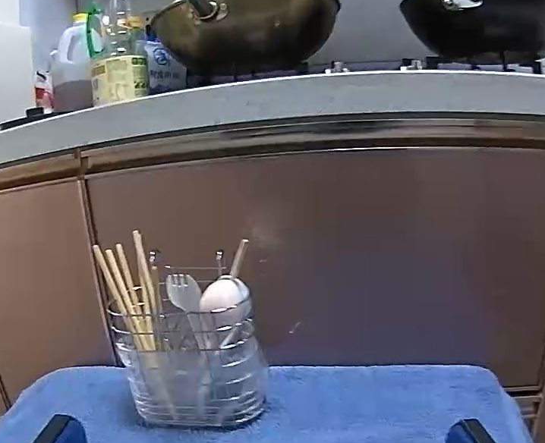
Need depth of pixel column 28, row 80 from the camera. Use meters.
About 0.755 m from the camera.
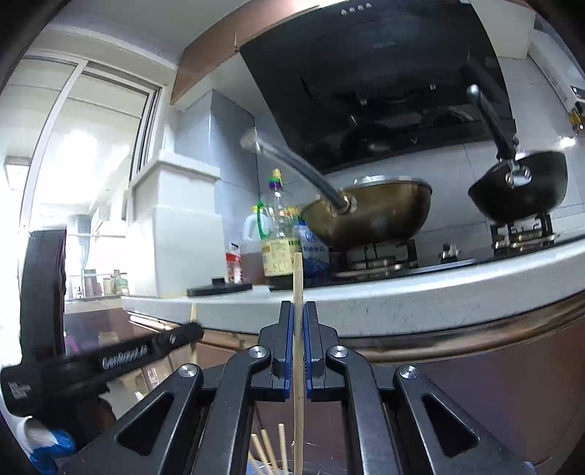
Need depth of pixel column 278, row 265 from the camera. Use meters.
About 0.534 m from the camera.
